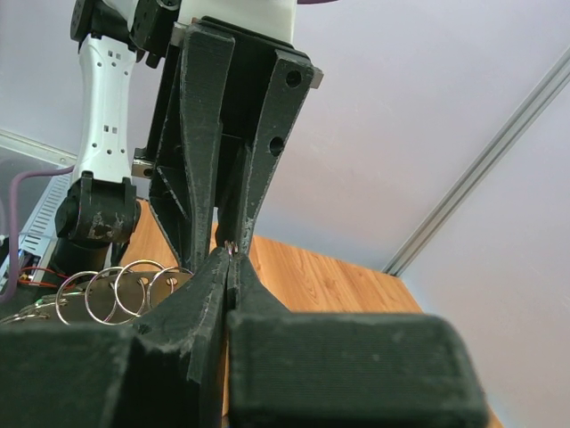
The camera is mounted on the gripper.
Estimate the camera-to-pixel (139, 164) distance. 21.3 centimeters
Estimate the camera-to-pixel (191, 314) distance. 8.3 centimeters
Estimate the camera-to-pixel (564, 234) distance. 75.8 centimeters
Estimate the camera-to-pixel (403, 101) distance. 81.3 centimeters
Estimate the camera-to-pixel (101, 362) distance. 3.2 centimeters
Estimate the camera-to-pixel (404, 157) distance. 88.8 centimeters
